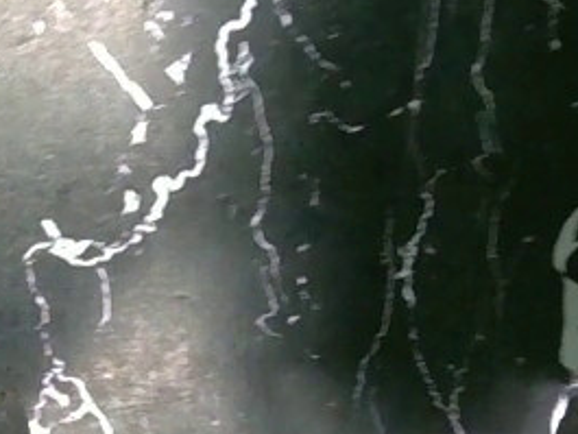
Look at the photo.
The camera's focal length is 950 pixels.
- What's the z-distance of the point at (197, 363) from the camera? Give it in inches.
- approximately 8.2 inches
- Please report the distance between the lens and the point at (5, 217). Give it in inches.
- approximately 7.3 inches
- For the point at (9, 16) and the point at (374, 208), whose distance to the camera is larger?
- the point at (374, 208)
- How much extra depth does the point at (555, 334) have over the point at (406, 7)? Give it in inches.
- approximately 1.4 inches
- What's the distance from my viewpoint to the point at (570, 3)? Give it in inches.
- approximately 9.9 inches
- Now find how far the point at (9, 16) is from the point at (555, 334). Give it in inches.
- approximately 6.5 inches
